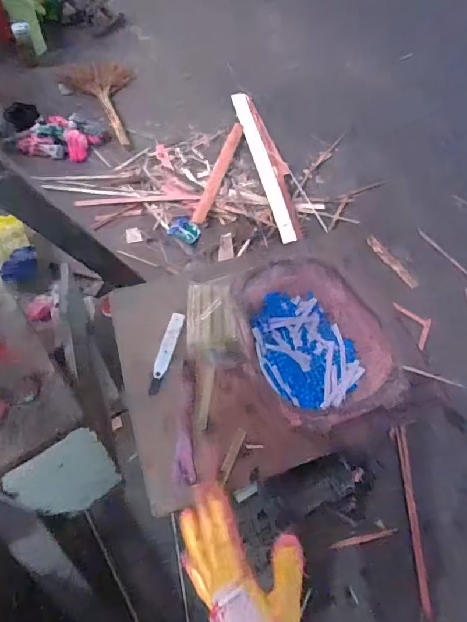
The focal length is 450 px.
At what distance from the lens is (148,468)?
698 millimetres

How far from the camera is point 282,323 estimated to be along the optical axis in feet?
2.73

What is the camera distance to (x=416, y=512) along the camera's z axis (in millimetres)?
1439

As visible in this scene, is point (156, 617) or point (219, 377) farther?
point (156, 617)

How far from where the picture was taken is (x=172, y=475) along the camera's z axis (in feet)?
2.26

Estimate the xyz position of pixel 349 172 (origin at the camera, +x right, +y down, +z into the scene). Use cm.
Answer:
(59.5, -71.2, 229.0)

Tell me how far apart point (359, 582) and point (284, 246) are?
4.094 ft

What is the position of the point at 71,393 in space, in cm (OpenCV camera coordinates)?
(-28.9, 14.8, 79.7)

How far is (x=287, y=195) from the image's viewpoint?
2.09 m

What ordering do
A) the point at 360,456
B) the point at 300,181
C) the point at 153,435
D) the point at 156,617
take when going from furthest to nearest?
the point at 300,181
the point at 156,617
the point at 360,456
the point at 153,435

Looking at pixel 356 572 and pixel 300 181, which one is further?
pixel 300 181

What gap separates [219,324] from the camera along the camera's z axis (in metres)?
0.78

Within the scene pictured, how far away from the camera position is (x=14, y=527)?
94.1 centimetres

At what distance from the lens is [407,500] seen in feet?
4.81

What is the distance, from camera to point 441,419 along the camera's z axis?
1.58 m

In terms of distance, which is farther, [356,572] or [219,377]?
[356,572]

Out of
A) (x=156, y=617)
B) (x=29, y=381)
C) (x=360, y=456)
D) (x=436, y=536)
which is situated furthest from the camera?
(x=436, y=536)

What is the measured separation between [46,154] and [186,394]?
1.93 m

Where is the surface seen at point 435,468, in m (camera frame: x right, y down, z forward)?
(0.691, 0.538, 1.526)

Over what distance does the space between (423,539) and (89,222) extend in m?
1.76

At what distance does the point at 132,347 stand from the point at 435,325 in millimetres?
1593

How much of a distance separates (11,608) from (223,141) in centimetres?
210.1

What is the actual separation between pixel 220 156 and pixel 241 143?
14.0cm
